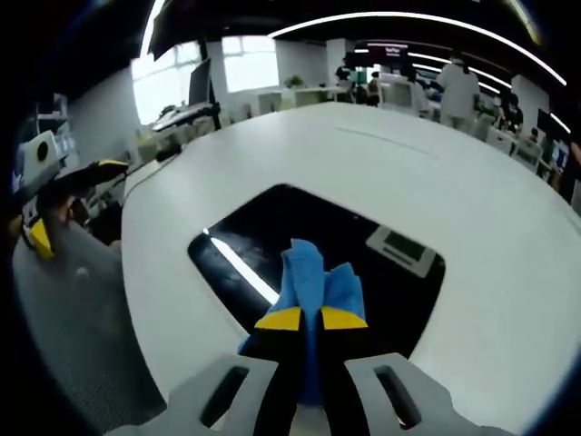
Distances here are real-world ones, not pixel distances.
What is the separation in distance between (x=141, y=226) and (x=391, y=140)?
0.561m

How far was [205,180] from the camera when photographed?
311mm

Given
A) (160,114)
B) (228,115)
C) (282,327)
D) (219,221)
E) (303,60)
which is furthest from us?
(303,60)

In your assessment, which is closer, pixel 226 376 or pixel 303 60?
pixel 226 376

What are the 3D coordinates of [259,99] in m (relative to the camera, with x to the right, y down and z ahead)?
(-1.007, -2.921, 3.788)

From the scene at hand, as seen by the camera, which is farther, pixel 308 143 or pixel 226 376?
pixel 308 143

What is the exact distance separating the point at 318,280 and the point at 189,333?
4.51 inches

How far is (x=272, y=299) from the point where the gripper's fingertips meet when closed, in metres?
0.035

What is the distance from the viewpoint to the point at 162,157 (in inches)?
18.70

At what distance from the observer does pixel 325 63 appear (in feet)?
16.044

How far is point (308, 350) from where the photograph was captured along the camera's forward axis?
0.076 meters

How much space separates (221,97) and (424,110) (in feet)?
14.760

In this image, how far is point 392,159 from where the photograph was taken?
1.061 ft

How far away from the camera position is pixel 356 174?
280mm

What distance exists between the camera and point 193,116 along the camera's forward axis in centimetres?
65.5

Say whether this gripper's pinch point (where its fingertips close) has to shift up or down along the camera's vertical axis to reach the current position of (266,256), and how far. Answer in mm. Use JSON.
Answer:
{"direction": "up", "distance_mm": 25}

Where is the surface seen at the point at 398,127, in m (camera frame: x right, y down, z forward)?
(0.324, -0.321, 0.531)

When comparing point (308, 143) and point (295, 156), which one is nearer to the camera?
point (295, 156)

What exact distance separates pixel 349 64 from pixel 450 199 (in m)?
4.463

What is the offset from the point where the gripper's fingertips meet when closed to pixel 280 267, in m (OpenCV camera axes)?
(-0.030, -0.017, 0.032)

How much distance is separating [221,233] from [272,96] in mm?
4776

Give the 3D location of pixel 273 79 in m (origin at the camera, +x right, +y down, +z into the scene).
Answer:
(-0.801, -4.096, 4.325)

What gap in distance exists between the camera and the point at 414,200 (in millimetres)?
225

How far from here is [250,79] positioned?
155.25 inches

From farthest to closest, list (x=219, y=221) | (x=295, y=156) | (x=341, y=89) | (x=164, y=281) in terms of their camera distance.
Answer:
(x=341, y=89), (x=295, y=156), (x=219, y=221), (x=164, y=281)

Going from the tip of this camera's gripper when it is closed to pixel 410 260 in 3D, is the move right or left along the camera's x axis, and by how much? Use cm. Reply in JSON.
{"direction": "right", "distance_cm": 8.6}

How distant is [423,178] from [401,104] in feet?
6.515
